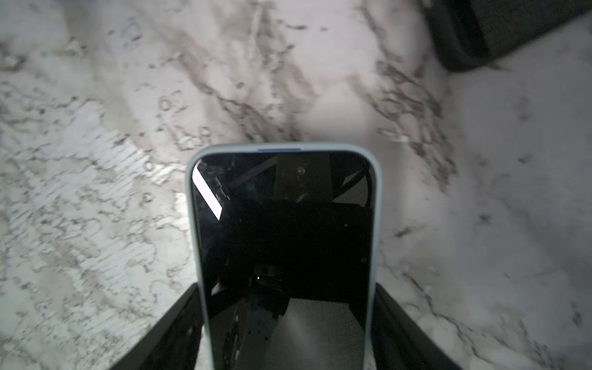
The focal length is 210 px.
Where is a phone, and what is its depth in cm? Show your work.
Location: (284, 314)
Endpoints: (195, 257), (376, 255)
Size in the image = √((376 − 195)² + (257 − 255)²) = 181 px
Physical size ≈ 7.8 cm
Depth = focal length × physical size / size in the image = 210 × 7.8 / 181 = 9.0 cm
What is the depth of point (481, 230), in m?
0.110
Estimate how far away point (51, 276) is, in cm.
12.0
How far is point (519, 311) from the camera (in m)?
0.118
